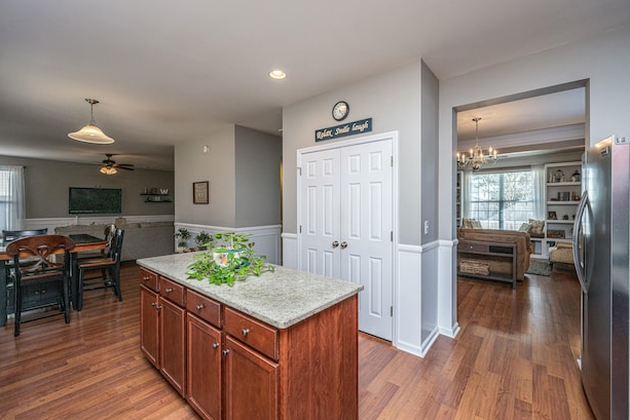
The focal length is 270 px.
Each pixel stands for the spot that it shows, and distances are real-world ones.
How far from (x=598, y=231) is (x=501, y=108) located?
2.85m

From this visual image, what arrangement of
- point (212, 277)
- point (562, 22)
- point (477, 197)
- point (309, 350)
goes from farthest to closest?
point (477, 197), point (562, 22), point (212, 277), point (309, 350)

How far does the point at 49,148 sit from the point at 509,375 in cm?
896

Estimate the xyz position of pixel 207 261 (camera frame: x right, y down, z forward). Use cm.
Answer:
(-79, 37, 199)

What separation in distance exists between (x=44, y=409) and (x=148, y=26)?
9.06 feet

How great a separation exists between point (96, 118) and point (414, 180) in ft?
15.4

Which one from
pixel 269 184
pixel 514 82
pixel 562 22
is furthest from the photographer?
pixel 269 184

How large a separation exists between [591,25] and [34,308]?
5804mm

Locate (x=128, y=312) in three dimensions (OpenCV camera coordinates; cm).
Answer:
(-236, 130, 344)

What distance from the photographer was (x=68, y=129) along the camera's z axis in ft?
15.4

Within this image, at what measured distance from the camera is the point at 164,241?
20.8 feet

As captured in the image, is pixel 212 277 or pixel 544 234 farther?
pixel 544 234

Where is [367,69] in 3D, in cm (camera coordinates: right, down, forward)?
(51, -139, 270)

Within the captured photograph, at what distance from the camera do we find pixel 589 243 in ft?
5.99

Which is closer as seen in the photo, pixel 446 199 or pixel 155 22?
pixel 155 22

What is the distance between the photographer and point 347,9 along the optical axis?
6.19 feet

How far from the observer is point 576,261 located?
6.32 ft

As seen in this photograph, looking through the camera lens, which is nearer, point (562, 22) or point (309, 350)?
point (309, 350)

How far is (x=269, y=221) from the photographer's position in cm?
501

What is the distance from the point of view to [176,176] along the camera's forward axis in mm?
5932

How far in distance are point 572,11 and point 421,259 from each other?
2106 mm

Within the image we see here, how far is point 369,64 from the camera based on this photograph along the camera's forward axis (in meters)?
2.61

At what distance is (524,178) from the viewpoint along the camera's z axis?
24.4ft
